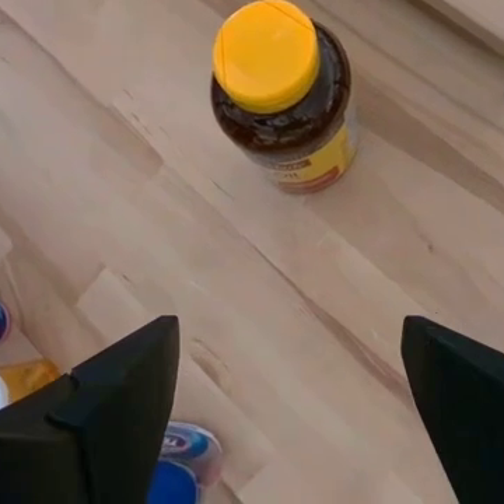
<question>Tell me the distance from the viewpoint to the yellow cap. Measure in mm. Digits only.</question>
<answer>197</answer>
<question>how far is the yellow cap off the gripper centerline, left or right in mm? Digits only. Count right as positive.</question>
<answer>-5</answer>
